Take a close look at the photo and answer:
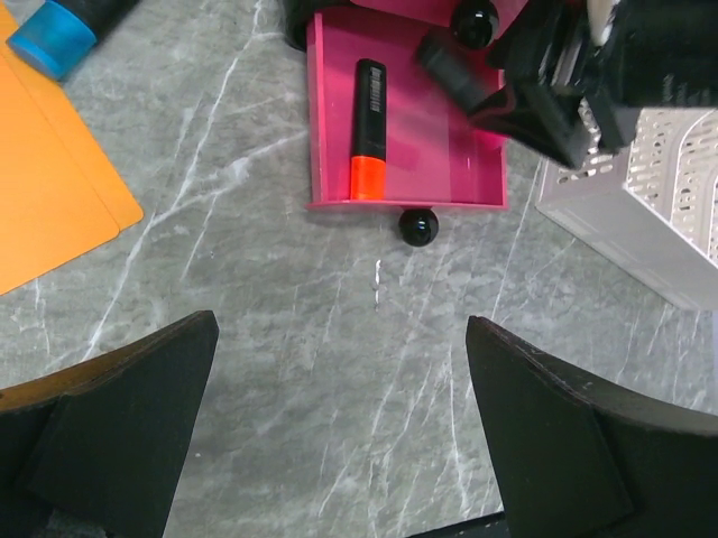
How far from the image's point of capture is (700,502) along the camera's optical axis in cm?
5.2

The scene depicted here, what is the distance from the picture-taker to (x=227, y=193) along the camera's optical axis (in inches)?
11.10

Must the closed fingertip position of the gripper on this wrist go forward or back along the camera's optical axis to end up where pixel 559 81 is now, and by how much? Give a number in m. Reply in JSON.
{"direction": "forward", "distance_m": 0.022}

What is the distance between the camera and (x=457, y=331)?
1.236 feet

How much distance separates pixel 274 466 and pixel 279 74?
267mm

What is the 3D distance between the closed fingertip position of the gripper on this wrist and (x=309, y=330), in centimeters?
16.1

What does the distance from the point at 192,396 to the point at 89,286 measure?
5.95 inches

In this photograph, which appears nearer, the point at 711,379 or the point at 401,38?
the point at 401,38

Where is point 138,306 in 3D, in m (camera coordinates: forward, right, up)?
(0.252, -0.126, -0.020)

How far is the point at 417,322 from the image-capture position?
356 millimetres

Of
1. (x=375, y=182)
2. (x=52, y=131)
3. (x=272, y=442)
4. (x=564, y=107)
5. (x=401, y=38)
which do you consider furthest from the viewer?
(x=401, y=38)

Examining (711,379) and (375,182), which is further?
(711,379)

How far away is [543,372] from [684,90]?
152mm

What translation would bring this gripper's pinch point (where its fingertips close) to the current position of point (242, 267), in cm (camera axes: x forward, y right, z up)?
(13.6, -6.8, 2.1)

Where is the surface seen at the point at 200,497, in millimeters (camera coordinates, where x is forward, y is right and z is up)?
(263, -95, -136)

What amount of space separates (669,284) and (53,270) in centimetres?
61.0

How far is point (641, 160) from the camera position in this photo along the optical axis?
1.490ft

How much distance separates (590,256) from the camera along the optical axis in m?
0.486

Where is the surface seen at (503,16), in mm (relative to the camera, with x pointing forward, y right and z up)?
(276, 92, 162)

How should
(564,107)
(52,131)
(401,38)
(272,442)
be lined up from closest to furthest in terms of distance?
(564,107)
(52,131)
(272,442)
(401,38)

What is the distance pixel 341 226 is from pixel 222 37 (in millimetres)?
148

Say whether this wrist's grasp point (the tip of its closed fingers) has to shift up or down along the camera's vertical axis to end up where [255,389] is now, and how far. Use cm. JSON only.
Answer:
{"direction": "down", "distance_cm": 5.9}

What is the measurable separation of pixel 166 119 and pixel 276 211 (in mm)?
87

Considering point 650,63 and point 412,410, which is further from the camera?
point 412,410

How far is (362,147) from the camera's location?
0.309 metres

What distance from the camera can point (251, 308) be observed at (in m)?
0.286

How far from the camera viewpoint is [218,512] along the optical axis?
0.268 m
